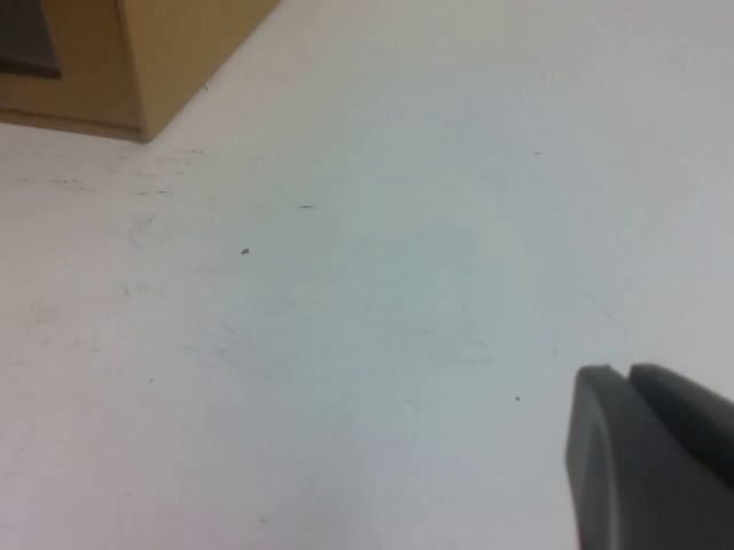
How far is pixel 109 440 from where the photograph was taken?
0.26 meters

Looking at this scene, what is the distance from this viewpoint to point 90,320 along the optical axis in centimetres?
31.2

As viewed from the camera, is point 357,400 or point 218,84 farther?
point 218,84

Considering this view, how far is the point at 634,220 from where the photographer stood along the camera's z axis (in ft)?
1.20

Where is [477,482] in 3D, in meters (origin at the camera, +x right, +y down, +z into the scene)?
(0.043, 0.072, 0.250)

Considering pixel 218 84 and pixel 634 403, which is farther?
pixel 218 84

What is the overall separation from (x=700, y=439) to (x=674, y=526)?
29 millimetres

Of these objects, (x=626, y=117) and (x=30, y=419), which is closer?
(x=30, y=419)

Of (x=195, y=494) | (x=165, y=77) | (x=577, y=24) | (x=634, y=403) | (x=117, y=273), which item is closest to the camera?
(x=634, y=403)

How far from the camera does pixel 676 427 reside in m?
0.09

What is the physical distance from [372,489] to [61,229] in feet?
0.72

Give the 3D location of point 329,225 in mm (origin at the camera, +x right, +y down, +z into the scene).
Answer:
(-15, -31, 365)

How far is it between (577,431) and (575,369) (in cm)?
18.3

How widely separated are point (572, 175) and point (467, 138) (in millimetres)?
70

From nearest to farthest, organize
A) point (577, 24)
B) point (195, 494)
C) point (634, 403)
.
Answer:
point (634, 403)
point (195, 494)
point (577, 24)

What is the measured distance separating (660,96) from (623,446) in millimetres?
446

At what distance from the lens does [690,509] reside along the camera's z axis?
70 millimetres

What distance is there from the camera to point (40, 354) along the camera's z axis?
297 mm

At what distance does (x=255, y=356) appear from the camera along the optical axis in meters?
0.30

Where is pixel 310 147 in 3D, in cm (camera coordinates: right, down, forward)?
(-2.9, -8.3, 42.4)

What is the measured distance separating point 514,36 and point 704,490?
525 mm

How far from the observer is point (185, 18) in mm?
434

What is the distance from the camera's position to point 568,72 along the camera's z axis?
0.50 meters
